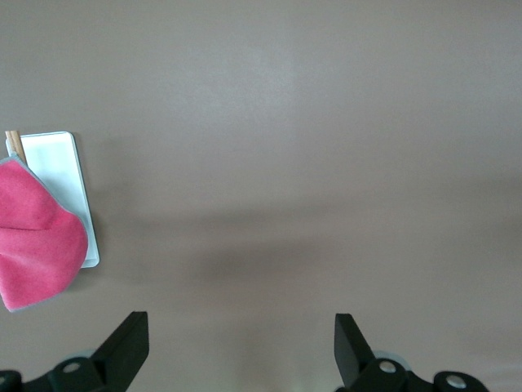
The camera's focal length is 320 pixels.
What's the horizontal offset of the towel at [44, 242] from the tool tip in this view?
Left by 11.9 inches
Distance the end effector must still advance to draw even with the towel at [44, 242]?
11.1 inches
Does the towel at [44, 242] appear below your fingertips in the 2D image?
No
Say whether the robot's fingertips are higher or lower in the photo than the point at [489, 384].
Higher
